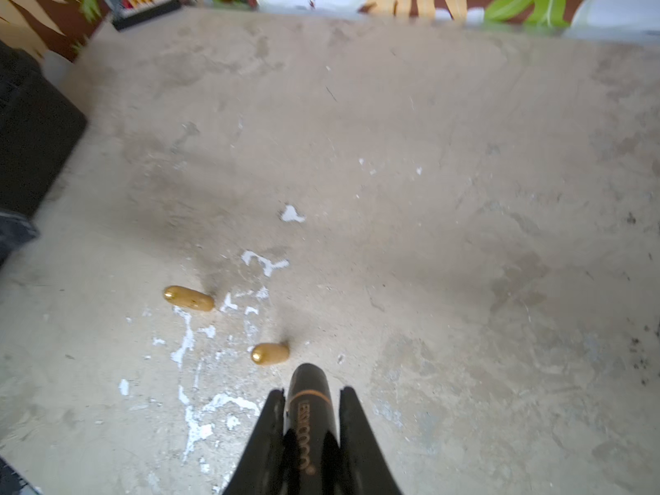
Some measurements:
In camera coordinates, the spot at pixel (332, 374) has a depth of 11 in.
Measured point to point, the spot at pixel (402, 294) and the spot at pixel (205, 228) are 10 in apart.
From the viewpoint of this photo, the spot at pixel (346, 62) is 17 in away.
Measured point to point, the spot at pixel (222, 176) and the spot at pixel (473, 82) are 14 in apart.
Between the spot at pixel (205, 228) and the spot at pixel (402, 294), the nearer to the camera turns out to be the spot at pixel (402, 294).
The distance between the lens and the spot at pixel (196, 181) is 15 in.
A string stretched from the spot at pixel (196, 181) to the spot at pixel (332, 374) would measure 12 in.
